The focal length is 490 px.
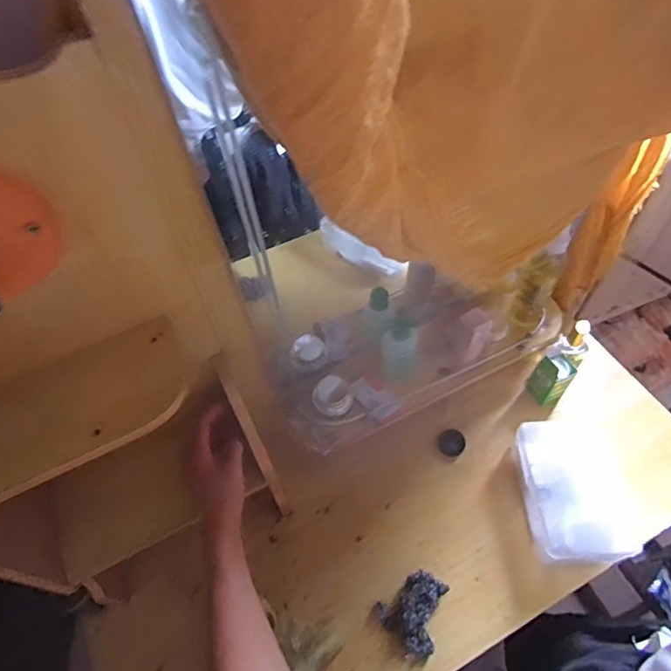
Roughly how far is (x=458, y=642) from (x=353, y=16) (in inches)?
25.81

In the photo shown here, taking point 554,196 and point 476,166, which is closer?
point 476,166

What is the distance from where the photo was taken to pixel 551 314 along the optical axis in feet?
2.465

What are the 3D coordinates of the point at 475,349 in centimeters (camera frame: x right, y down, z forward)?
(19.1, 1.8, 67.8)

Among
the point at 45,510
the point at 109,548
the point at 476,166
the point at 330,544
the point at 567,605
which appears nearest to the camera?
the point at 476,166

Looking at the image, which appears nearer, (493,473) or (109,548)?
(109,548)

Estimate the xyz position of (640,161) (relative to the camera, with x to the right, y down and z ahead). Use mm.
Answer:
(397, -226, 636)

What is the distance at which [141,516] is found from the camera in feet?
2.177

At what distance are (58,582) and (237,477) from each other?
213 millimetres

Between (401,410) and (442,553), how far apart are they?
0.656 feet

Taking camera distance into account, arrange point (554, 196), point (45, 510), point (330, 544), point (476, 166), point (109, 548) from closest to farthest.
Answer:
point (476, 166)
point (554, 196)
point (45, 510)
point (109, 548)
point (330, 544)

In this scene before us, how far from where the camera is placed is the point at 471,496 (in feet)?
2.316

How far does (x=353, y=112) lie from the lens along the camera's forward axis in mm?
255

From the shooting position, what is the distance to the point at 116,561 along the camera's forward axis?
60.7 cm

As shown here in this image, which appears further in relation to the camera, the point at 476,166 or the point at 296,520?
the point at 296,520

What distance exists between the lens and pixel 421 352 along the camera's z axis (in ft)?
2.309

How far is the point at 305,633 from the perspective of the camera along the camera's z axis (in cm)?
62.3

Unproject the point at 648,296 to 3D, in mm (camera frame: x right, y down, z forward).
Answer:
(692, -88, 1093)

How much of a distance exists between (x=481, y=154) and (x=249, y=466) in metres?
0.394

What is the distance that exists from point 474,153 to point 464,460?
0.496 metres

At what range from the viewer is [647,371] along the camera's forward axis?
1.201 m

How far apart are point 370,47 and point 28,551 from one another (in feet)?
1.782

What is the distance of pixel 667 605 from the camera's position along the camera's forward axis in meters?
0.929
